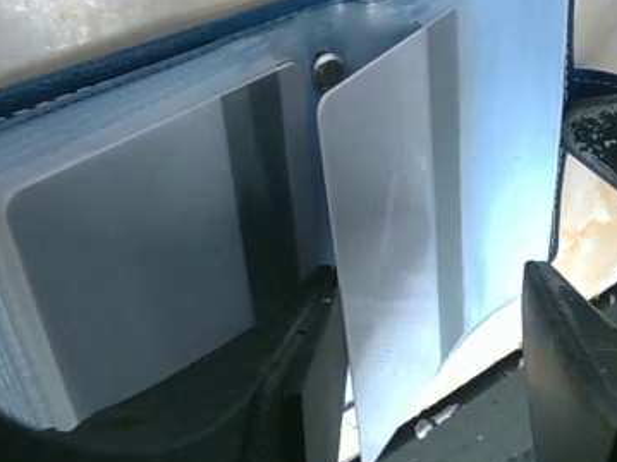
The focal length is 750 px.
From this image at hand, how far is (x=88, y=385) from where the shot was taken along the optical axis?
0.118m

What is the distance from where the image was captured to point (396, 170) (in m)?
0.154

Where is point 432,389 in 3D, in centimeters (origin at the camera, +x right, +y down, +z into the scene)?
(3.5, 4.5, 21.0)

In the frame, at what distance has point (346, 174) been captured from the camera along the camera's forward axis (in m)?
0.143

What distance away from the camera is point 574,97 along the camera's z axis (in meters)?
0.190

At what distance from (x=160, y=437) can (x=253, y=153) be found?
62 millimetres

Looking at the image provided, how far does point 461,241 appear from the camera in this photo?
0.587 ft

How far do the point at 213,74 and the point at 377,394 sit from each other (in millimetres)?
90

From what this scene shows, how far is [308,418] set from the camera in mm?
104

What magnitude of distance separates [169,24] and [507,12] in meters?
0.079

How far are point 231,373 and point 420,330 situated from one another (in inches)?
3.72

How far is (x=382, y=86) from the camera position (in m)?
0.144

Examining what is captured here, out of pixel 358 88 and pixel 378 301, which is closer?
pixel 358 88

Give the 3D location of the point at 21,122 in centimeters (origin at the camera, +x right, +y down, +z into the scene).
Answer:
(-3.9, -1.5, 10.8)

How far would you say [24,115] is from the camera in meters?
0.109

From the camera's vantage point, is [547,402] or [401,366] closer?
[547,402]

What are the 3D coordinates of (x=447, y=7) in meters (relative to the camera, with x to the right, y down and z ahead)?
(0.029, -0.046, 0.150)

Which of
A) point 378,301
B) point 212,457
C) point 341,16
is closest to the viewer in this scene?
point 212,457

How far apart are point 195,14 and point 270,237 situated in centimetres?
4.0

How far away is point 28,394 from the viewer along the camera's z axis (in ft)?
0.376

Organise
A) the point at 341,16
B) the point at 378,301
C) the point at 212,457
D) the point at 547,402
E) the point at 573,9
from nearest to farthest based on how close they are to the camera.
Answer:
the point at 212,457
the point at 547,402
the point at 341,16
the point at 378,301
the point at 573,9

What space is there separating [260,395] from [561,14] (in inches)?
5.10
